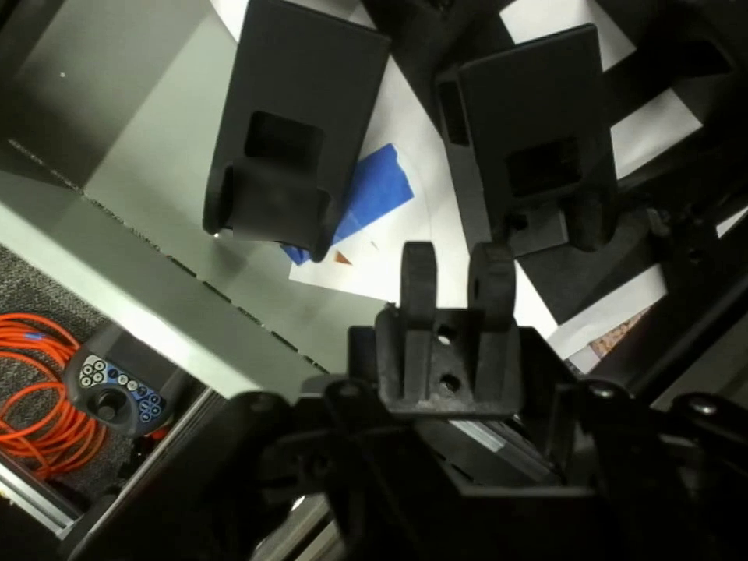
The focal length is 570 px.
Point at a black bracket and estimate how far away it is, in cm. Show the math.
Location: (310, 57)
Edge pixels: (224, 110), (360, 147)
Size in pixels = √((360 − 224)² + (147 − 110)²) = 141 px
Physical size ≈ 4.4 cm
Depth = focal length × physical size ÷ size in pixels = 570 × 4.4 ÷ 141 = 17.8 cm
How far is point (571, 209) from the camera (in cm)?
22.2
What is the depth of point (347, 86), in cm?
17.8
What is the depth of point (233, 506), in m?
0.099
